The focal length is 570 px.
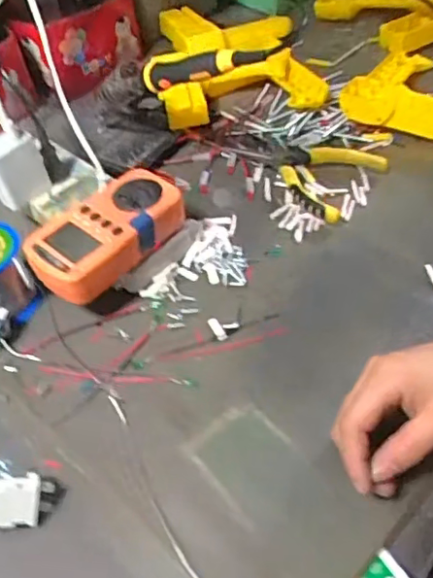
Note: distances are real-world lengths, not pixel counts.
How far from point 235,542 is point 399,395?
0.14 metres

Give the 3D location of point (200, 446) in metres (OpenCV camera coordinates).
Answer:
(-0.011, 0.111, 0.393)

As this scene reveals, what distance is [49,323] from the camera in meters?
0.47

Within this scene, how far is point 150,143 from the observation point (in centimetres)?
61.6

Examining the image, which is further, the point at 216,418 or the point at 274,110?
the point at 274,110

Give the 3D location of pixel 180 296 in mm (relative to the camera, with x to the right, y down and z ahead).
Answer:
(-31, 7, 481)

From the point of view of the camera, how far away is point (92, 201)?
0.48 metres

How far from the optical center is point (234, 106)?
67.0 centimetres

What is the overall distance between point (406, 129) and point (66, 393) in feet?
1.41

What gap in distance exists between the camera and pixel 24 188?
53.3cm

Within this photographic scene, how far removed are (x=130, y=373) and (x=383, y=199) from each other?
28.8 cm

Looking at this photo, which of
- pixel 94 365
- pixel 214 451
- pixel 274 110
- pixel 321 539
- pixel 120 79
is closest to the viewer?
pixel 321 539

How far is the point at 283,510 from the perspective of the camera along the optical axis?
1.183ft

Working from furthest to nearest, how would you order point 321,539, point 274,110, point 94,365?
point 274,110, point 94,365, point 321,539

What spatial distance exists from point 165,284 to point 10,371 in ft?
0.47

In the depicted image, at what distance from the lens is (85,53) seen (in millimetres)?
699

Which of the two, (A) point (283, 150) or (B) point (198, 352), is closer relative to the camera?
(B) point (198, 352)

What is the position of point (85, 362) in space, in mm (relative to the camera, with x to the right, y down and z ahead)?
(-103, 58, 446)

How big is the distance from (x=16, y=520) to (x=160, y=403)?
0.12 m

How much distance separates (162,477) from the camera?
0.38m

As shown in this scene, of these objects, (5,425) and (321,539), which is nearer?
(321,539)

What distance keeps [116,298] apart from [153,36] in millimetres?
449

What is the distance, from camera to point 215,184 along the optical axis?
581mm
